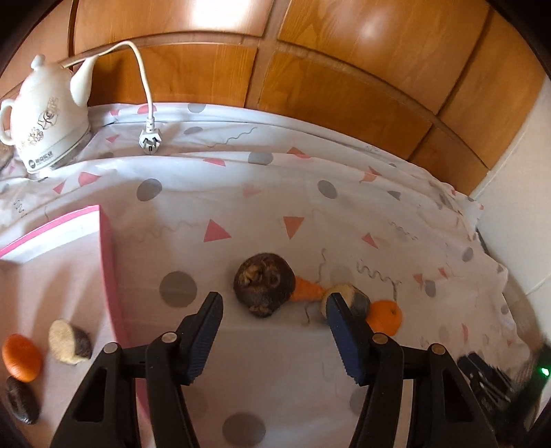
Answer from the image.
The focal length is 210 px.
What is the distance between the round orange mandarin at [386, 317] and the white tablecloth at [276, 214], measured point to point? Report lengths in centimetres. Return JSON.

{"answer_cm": 15.0}

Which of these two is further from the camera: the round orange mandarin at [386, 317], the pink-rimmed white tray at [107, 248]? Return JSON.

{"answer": "round orange mandarin"}

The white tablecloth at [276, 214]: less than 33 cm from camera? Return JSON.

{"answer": true}

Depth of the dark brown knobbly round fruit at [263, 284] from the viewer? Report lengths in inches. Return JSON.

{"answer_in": 5.7}

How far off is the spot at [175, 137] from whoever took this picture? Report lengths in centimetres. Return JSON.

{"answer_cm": 26.0}

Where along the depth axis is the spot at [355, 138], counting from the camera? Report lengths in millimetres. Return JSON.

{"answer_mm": 368}

